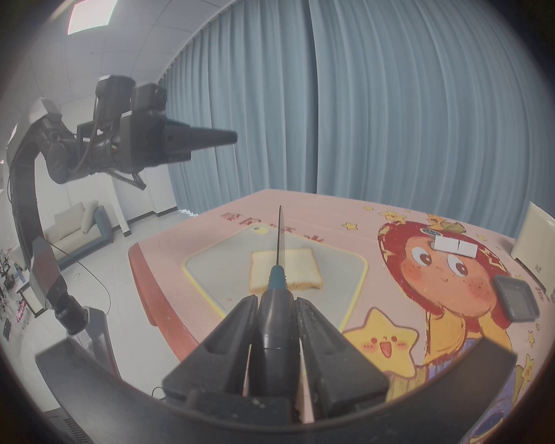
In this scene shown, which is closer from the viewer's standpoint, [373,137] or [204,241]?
[204,241]

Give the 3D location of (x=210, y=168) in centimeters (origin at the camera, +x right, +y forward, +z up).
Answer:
(-83.6, 173.4, 66.8)

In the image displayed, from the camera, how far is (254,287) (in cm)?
17.2

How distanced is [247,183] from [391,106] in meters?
1.352

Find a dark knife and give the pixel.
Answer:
[280, 237]

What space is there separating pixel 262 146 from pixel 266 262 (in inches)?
49.50

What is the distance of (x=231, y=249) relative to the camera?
0.266 metres

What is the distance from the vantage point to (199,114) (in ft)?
4.874

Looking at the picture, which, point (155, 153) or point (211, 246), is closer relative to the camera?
point (155, 153)

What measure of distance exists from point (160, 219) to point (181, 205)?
0.500 m

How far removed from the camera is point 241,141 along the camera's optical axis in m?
1.316

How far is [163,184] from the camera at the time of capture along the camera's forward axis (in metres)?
2.625

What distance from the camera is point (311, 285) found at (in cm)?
17.4

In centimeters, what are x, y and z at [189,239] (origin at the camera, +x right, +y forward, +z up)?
(-19.9, 31.0, -4.1)

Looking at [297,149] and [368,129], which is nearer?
[368,129]

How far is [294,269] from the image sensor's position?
19.6 centimetres

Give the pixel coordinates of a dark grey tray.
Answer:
(516, 298)

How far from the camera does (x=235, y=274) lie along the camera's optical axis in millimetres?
207

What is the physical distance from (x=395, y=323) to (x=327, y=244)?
169 millimetres
